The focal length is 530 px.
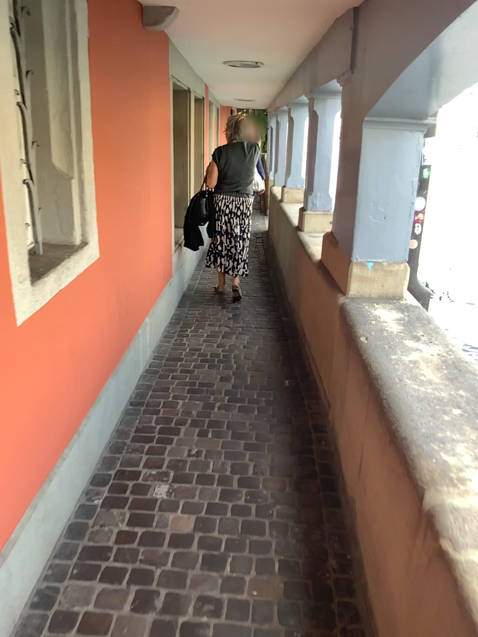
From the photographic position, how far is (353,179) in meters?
2.55

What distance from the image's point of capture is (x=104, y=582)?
5.81ft

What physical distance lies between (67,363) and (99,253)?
62cm

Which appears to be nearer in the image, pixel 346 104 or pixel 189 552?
pixel 189 552

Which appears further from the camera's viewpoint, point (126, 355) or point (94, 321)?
point (126, 355)

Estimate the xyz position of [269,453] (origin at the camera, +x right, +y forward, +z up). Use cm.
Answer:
(15, 255, -68)

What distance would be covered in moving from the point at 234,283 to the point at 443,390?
127 inches

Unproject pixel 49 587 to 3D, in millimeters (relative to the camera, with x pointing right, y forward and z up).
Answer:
(-622, 1746, -912)

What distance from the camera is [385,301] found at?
265 cm

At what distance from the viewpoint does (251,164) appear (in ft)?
15.5

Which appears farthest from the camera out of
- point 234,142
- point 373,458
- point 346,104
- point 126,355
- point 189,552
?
point 234,142

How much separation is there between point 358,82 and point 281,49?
1.90m

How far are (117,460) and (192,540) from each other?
2.04ft

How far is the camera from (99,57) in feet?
7.66

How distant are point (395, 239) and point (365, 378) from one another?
38.1 inches

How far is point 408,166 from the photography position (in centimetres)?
257

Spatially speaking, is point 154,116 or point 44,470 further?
point 154,116

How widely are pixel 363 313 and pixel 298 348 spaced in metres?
1.38

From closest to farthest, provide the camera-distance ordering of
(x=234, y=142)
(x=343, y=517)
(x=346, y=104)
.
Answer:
1. (x=343, y=517)
2. (x=346, y=104)
3. (x=234, y=142)

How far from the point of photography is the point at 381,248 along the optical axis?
2.69 meters

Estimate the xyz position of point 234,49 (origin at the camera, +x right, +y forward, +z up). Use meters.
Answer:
(-0.03, 4.13, 2.05)

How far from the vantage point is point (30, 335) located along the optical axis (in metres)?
1.65

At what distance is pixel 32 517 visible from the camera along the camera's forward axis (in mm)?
1700
